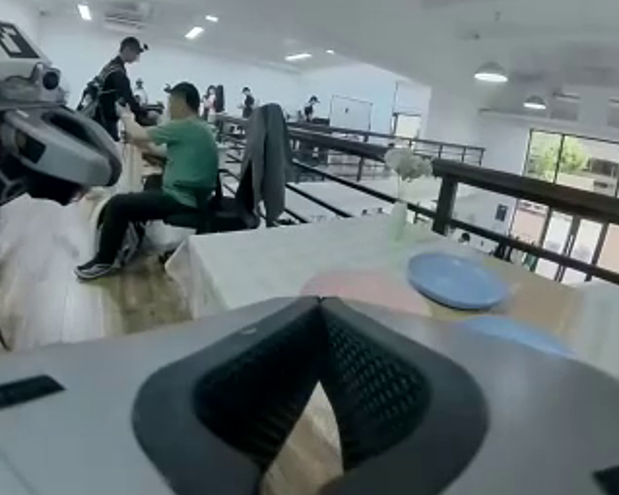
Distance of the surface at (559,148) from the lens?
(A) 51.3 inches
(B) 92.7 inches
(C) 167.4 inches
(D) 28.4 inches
(C)
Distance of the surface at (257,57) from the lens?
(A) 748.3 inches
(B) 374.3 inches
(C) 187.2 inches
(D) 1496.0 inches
(C)
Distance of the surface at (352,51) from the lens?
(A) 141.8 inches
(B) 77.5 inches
(A)
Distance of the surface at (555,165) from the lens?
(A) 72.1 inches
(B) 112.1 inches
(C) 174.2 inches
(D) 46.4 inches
(C)
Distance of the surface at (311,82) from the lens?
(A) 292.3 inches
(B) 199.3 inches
(B)
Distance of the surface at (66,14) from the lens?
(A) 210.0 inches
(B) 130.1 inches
(B)
